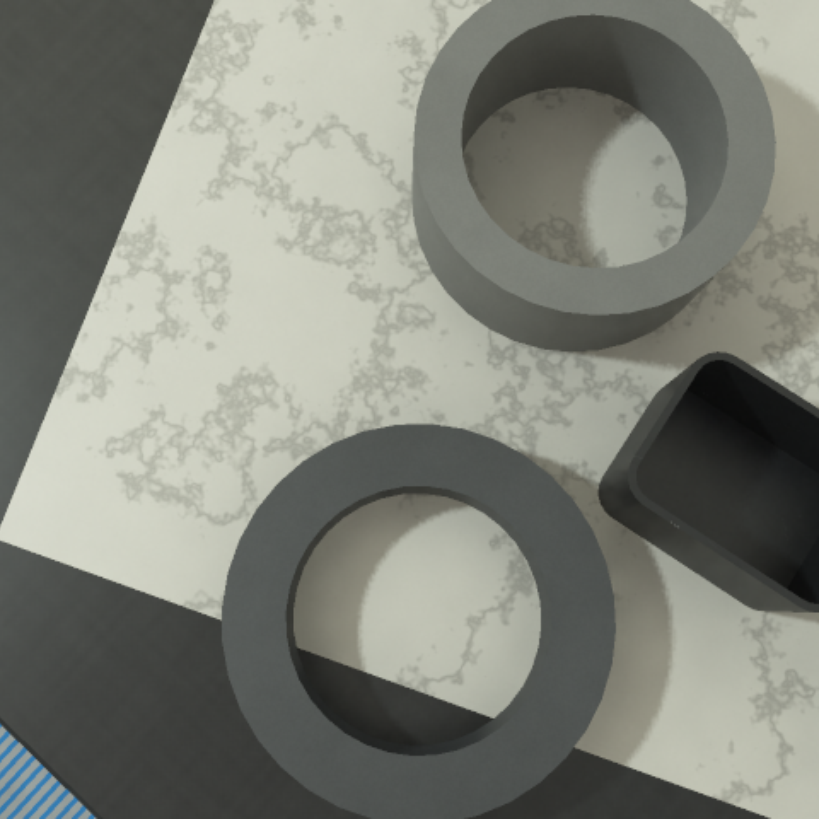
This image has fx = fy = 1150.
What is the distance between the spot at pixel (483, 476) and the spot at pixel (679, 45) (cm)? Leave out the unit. 13.7
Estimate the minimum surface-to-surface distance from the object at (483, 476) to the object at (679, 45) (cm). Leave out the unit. 3.6
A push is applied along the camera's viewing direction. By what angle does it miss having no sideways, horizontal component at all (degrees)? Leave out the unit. 9
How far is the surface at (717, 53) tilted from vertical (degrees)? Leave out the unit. 90
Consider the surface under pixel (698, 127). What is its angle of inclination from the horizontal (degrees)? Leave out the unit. 90
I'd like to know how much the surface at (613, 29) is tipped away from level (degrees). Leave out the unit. 90
